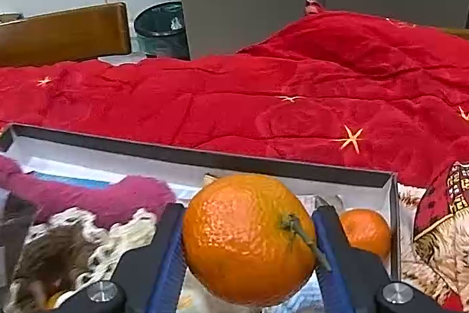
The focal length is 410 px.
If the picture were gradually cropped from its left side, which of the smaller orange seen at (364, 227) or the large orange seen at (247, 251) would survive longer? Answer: the smaller orange
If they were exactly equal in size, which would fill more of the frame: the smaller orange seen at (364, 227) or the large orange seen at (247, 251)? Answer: the large orange
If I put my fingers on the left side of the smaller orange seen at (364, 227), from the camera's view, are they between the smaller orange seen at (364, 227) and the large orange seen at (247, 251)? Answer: yes
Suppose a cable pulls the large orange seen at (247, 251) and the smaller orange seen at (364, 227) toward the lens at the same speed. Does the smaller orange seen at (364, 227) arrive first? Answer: no
